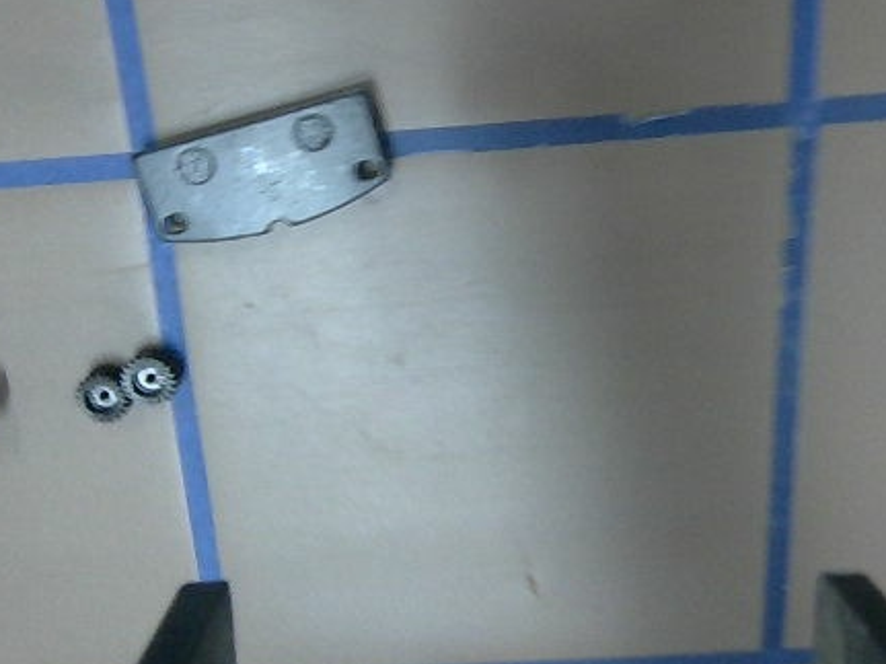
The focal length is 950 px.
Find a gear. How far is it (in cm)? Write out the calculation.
Location: (153, 379)
Opposite edges: (120, 377), (179, 377)
Apparent size = 179 - 120 = 59 px
Actual size: about 2.3 cm
Depth = focal length * actual size / apparent size = 950 * 2.3 / 59 = 37.0 cm
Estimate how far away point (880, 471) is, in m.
0.389
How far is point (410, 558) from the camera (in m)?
0.407
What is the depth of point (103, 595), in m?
0.416
